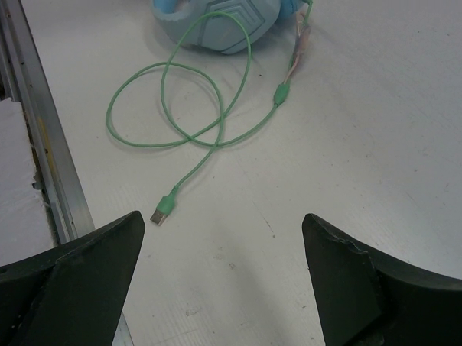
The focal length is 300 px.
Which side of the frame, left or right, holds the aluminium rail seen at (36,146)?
left
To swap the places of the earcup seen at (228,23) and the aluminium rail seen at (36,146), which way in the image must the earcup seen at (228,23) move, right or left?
left
